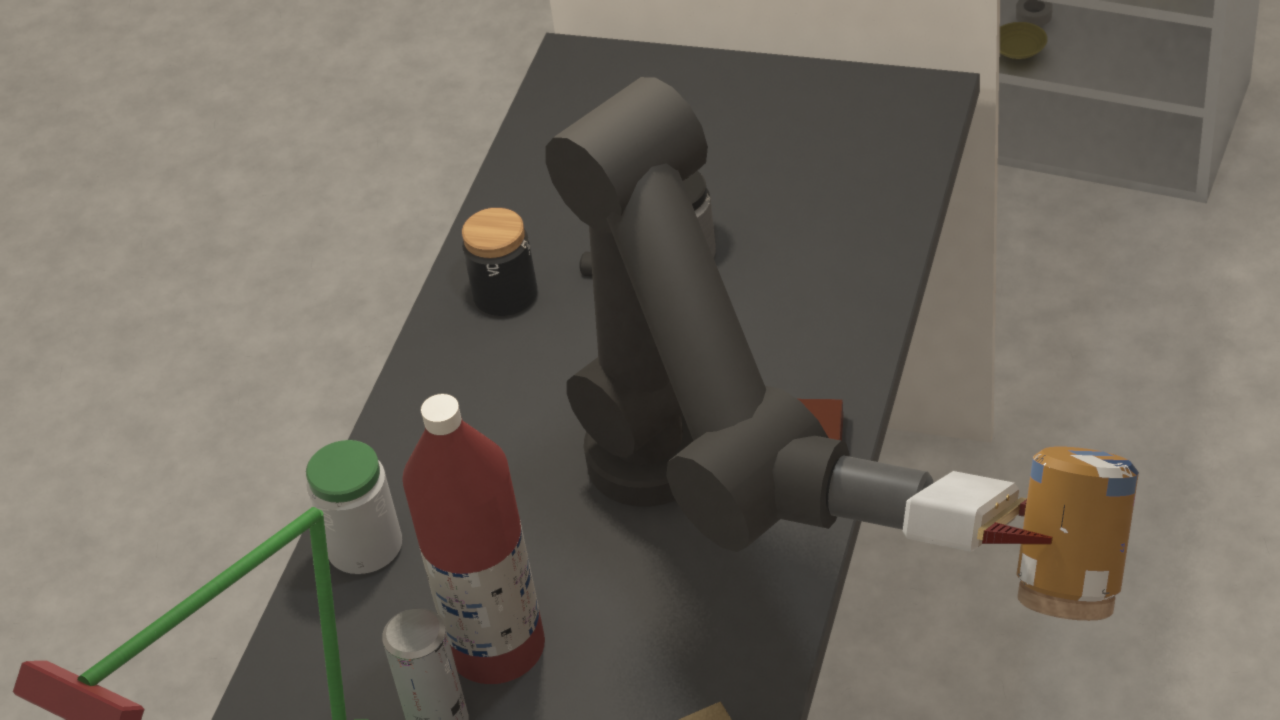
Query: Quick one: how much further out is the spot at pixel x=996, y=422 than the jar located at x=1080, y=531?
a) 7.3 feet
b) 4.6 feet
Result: b)
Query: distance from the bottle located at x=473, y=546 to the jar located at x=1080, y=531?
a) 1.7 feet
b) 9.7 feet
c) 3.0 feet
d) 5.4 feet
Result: a)
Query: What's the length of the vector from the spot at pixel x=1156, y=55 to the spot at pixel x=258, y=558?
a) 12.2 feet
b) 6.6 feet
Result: b)
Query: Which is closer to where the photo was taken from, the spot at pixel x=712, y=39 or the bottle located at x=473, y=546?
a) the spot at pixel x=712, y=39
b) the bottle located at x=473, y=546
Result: b)
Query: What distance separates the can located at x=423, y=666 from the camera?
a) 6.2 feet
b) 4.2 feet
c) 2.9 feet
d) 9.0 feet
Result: a)
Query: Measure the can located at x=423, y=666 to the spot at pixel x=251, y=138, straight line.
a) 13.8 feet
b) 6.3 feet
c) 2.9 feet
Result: b)
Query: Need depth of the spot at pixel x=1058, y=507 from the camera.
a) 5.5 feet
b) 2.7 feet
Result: a)
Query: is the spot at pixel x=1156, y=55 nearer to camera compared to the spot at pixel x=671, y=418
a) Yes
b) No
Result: b)
